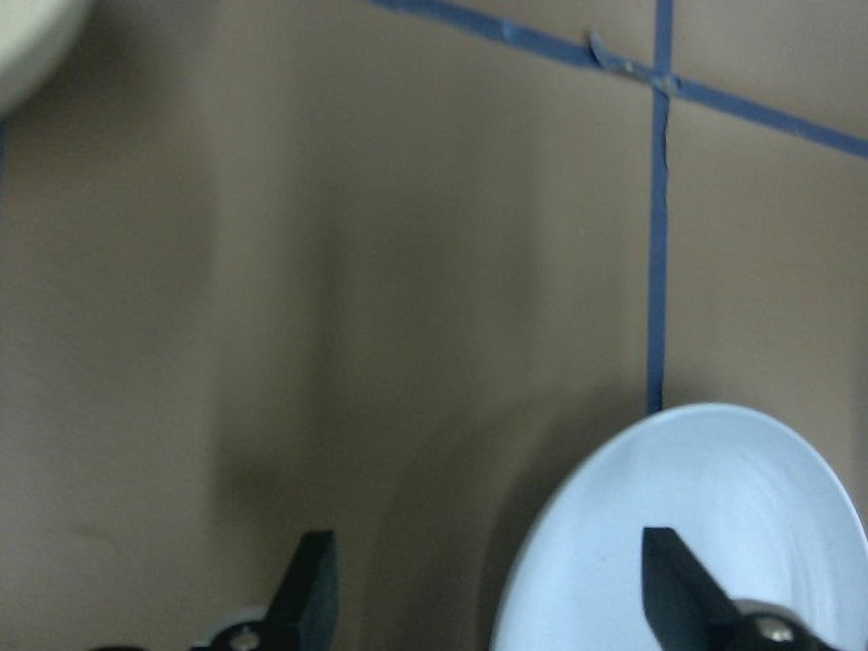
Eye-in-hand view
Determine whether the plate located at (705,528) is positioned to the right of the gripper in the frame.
yes
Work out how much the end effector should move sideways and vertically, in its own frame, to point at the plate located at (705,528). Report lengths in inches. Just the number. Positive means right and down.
4.1, 1.7
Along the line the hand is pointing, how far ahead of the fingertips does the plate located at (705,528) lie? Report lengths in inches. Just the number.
4.5
